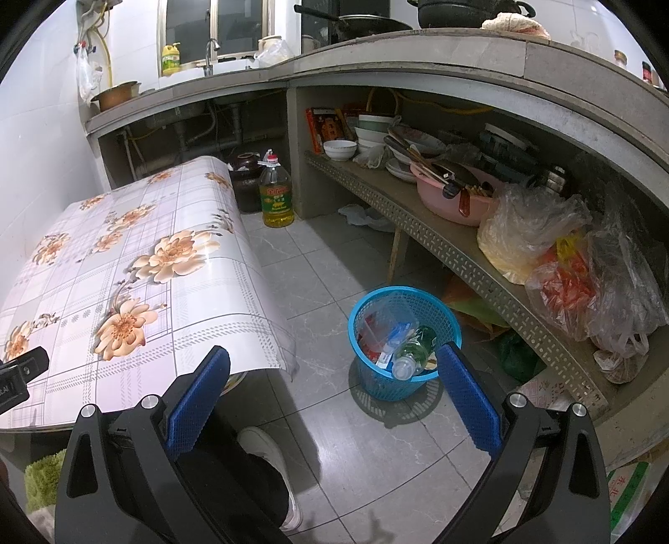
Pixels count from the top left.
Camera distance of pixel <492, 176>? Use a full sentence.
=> Seen from the camera, pixel <492, 176> lies at a depth of 58.7 cm.
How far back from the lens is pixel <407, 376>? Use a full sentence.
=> The depth of pixel <407, 376> is 41.5 cm.
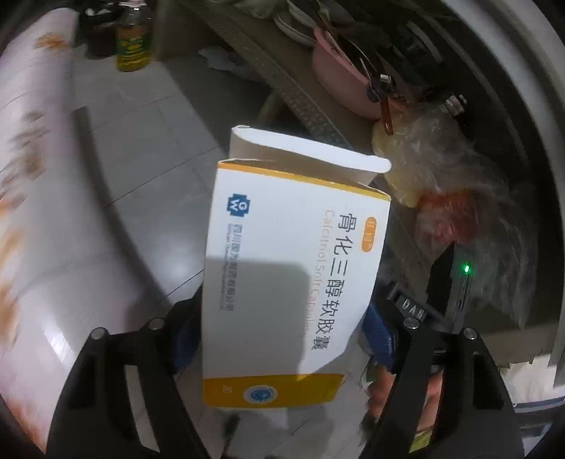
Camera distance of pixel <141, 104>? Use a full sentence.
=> Seen from the camera, pixel <141, 104> lies at a depth of 57.4 cm.
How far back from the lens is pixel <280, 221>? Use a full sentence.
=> The depth of pixel <280, 221> is 7.6 cm.
